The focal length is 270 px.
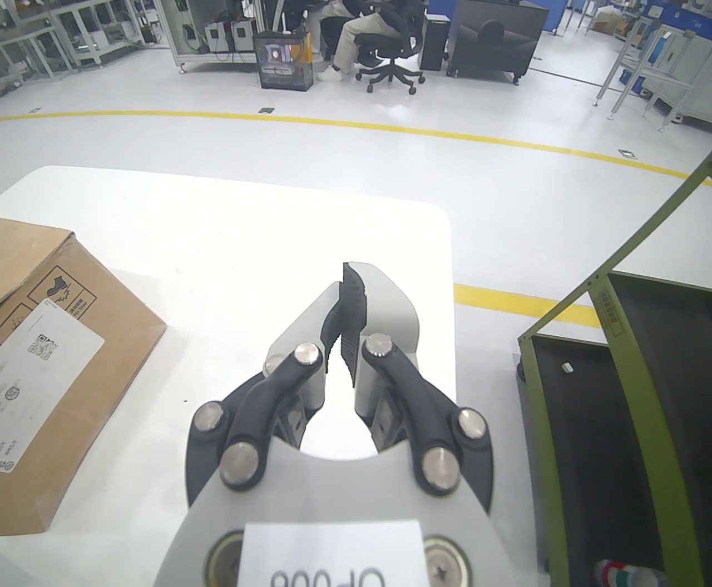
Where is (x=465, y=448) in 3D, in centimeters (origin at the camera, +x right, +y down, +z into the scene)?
(3.0, 4.1, 6.4)

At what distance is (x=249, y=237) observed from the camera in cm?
43.8

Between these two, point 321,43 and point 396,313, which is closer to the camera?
point 396,313

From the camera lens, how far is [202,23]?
263.2cm

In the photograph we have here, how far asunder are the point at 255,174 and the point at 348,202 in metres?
1.384

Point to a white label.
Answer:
(44,338)

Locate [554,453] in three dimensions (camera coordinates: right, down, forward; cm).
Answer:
(51.1, 41.3, 60.4)

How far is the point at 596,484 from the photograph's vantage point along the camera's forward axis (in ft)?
1.828

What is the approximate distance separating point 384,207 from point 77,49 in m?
5.704

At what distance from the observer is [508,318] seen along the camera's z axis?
100.7 cm

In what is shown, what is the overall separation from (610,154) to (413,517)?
2.787 meters

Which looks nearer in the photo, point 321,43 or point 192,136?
point 192,136

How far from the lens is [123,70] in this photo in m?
3.146

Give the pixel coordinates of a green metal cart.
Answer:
(639,356)

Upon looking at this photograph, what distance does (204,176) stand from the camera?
5.362 ft

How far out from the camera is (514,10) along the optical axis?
6.661 feet

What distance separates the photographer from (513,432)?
2.489 ft

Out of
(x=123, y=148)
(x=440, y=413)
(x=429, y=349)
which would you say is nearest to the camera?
(x=440, y=413)

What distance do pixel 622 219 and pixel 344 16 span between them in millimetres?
3123
